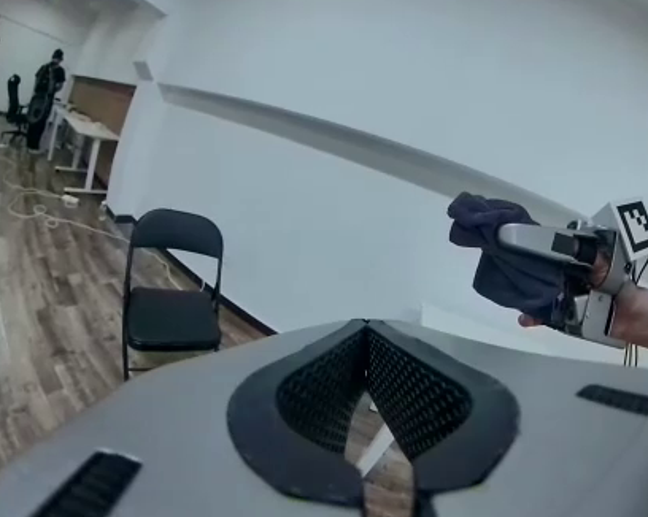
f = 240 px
The distance from the camera to the spot at [283, 316] is 1.74 meters.
Given the spot at [556, 146] and the spot at [281, 316], the farther one from the lens is the spot at [281, 316].
Relative to the camera, the spot at [542, 54] sits at a depth of 0.64 meters.
